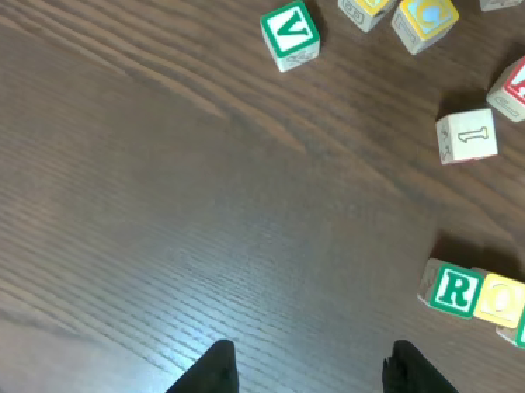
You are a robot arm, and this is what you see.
I want a half-size crop that excludes the block seen at [424, 20]. Which half do I discard, right or left? -> right
During a left-to-right gripper sweep in the camera's view, is the block seen at [424, 20] reached before or after the gripper's present spot? -> after
